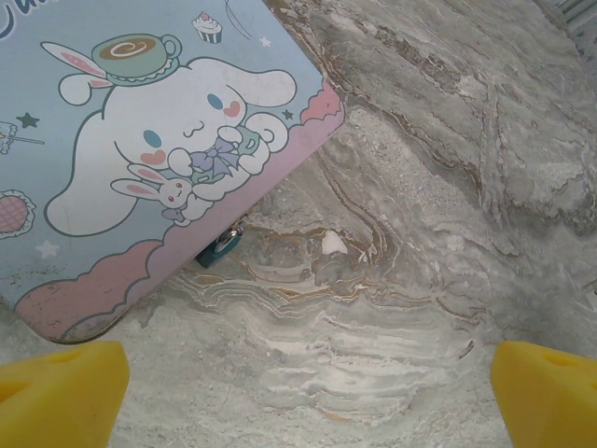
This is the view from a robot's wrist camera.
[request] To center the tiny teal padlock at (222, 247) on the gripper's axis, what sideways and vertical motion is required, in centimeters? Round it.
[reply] 5 cm to the left; 3 cm down
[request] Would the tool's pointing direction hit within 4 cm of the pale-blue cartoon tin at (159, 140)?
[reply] No
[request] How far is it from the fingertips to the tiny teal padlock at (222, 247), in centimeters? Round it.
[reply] 12 cm
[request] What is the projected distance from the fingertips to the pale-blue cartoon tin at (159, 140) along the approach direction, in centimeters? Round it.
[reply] 8 cm
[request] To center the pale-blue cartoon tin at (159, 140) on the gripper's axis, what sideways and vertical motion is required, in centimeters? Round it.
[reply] 6 cm to the left; 4 cm up
